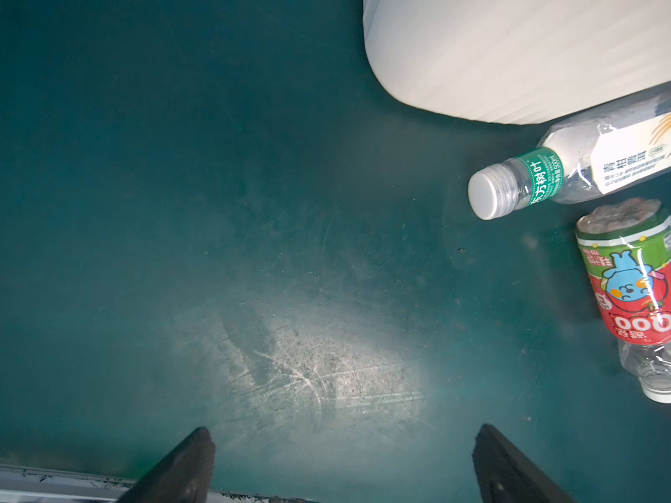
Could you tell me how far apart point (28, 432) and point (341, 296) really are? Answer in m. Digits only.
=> 0.26
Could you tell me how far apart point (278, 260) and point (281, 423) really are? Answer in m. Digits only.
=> 0.14
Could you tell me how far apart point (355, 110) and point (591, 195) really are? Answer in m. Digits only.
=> 0.20
